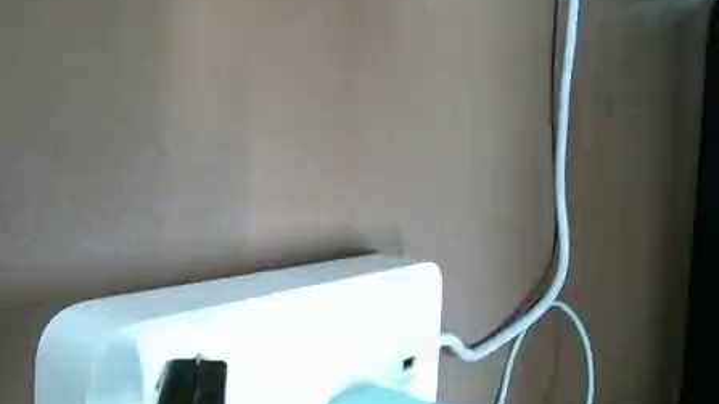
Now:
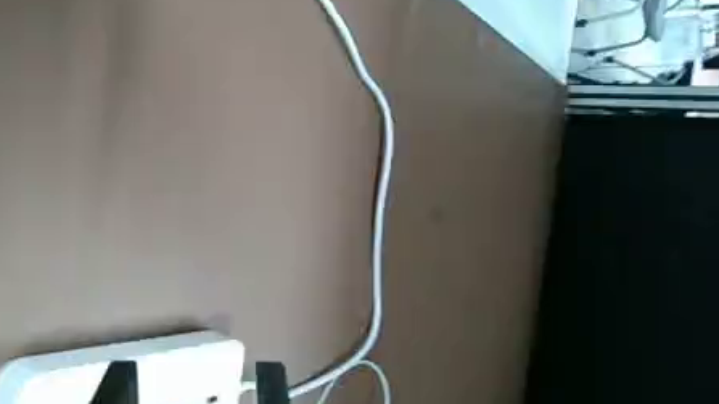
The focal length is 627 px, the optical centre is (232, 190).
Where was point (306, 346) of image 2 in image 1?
[493, 280]
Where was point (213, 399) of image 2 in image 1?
[409, 363]
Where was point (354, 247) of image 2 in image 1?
[536, 141]
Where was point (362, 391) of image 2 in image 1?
[548, 346]
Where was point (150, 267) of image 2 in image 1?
[294, 143]
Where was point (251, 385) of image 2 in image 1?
[447, 341]
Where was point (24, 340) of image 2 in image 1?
[97, 265]
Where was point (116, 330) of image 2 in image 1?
[251, 251]
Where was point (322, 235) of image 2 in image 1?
[502, 120]
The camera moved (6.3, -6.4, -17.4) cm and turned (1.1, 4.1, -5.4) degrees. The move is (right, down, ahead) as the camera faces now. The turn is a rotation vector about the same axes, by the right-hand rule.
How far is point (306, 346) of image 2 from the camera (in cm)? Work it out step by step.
In image 1: (493, 280)
Lens distortion: small
With the camera's turn undone = (493, 280) rotated by (-1.1, -4.1, 5.4) degrees = (433, 311)
Shift in x = 433 - 306 = 127 px
Pixels from centre = 433 - 232 = 201 px
Depth = (focal length * move right - pixels from centre * move ahead) / shift = (627 * 6.3 - 201 * (-17.4)) / 127 = (3950.1 - (-3497.4)) / 127 = 7447.5 / 127 = 58.6 cm
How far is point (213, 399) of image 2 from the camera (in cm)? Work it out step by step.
In image 1: (409, 363)
Lens distortion: small
With the camera's turn undone = (409, 363) rotated by (-1.1, -4.1, 5.4) degrees = (345, 387)
Shift in x = 345 - 213 = 132 px
Pixels from centre = 345 - 232 = 113 px
Depth = (focal length * move right - pixels from centre * move ahead) / shift = (627 * 6.3 - 113 * (-17.4)) / 132 = (3950.1 - (-1966.2)) / 132 = 5916.3 / 132 = 44.8 cm
